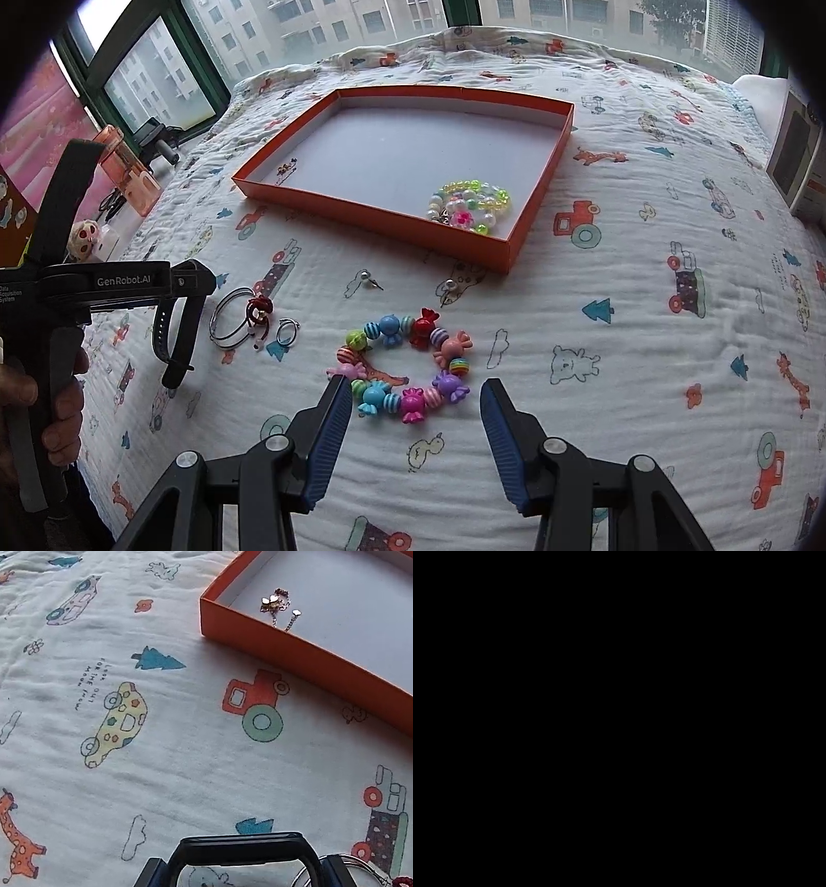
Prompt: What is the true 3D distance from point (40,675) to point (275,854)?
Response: 17.5 cm

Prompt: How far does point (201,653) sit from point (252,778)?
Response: 8.2 cm

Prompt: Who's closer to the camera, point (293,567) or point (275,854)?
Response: Point (275,854)

